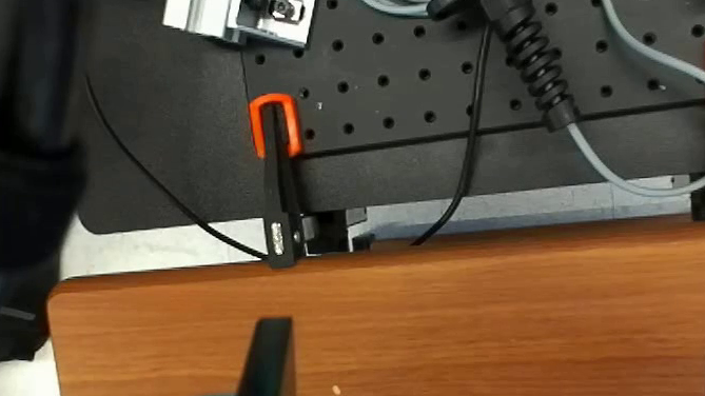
Please report the distance between the lens and pixel 573,213. I need it in inches. 19.2 inches
How far does the camera sit from pixel 352,120? I need it in inches. 19.6 inches
Depth of pixel 160,360 from the viewer? I need it in inches. 20.0 inches
What's the camera's distance to pixel 622,27? I need it in inches. 17.3 inches
Is pixel 624,176 in excess of 11 inches from the lens? (yes/no) yes
dist pixel 349,151 to pixel 160,360? I need it in inches. 7.3 inches
Camera distance of pixel 591,239? I need it in inches. 17.4 inches
